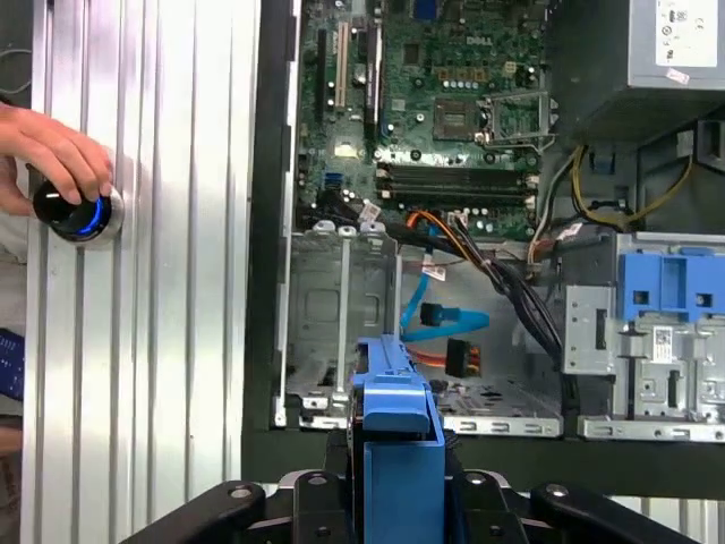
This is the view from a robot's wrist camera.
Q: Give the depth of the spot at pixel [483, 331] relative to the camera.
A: Looks like 46.4 cm.
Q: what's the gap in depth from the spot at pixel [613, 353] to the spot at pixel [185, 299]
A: Something like 16.7 cm.
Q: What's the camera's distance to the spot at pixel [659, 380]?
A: I'd estimate 30.5 cm.
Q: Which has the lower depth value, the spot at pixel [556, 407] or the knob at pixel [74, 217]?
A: The closer one is the spot at pixel [556, 407].
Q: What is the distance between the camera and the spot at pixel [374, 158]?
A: It's roughly 45.3 cm from the lens.
